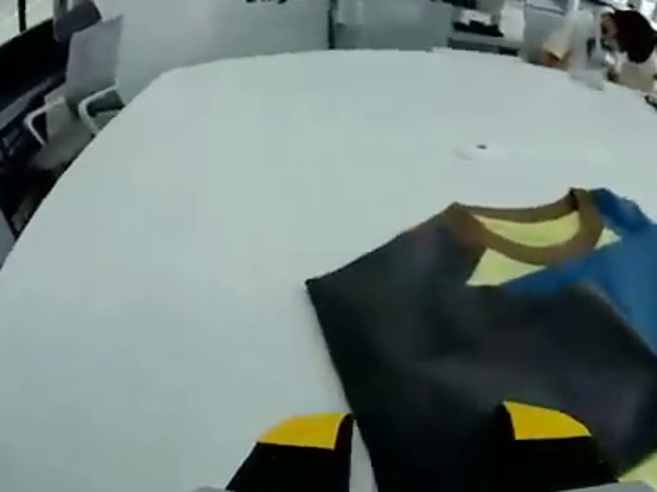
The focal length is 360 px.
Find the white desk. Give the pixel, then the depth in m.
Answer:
(197,235), 0.239 m

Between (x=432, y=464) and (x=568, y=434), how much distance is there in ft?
0.21

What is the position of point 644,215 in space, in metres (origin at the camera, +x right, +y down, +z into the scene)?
(0.270, -0.029, 0.219)

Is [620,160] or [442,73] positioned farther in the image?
[442,73]

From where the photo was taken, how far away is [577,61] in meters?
1.18

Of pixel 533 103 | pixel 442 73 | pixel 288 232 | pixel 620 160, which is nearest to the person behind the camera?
pixel 288 232

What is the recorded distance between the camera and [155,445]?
12.8 cm

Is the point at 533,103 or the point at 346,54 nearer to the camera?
the point at 533,103

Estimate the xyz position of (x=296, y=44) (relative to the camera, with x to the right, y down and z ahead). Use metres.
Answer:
(-0.278, -1.348, 2.143)

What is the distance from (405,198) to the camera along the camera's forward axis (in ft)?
0.86

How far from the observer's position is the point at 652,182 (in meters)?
0.30

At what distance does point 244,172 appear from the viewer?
304 millimetres

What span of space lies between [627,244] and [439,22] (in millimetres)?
1796

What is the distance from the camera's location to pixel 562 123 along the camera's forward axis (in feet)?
1.40

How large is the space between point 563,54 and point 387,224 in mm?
1632

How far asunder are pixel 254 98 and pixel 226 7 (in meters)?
2.04

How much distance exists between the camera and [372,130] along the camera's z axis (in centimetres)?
36.9

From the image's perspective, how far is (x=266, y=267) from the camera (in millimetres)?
212
